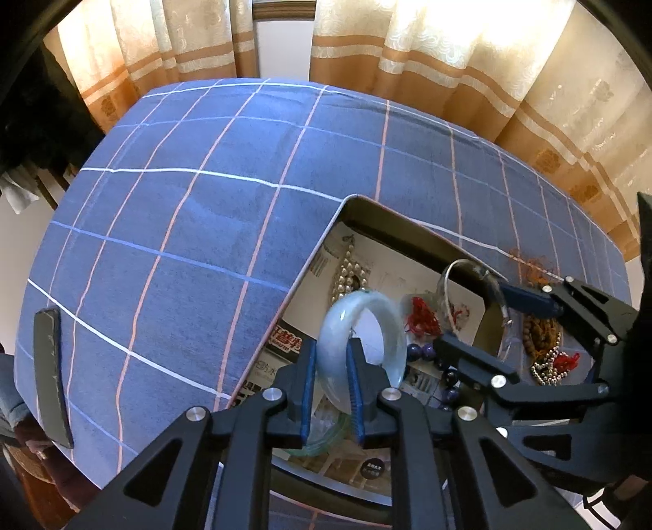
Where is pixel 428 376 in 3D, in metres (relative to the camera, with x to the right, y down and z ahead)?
(0.079, 0.075, 0.176)

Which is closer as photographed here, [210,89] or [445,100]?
[210,89]

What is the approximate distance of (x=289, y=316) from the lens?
175mm

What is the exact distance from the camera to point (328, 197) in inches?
8.56

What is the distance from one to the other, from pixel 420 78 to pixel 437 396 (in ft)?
2.161

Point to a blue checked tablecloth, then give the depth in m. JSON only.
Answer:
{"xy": [183, 245], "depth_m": 0.189}

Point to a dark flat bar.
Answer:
(51,367)

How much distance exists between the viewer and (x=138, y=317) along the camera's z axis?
0.165 metres

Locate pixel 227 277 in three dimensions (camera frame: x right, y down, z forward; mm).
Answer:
(-79, -2, 185)

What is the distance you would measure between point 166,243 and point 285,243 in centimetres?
11.0

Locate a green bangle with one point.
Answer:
[326,442]

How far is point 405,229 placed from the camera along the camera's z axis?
17.7 centimetres

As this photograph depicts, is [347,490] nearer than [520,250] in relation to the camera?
Yes

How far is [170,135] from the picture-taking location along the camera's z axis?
23.1cm

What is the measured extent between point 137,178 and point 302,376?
0.285m

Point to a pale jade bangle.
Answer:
(367, 310)

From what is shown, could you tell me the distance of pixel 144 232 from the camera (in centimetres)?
18.9

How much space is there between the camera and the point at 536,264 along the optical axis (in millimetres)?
225

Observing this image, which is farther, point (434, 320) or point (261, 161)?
point (261, 161)

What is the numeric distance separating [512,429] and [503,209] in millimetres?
269

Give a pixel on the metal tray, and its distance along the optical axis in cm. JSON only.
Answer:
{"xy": [391, 222], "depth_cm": 17.9}

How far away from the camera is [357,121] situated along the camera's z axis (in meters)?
0.255
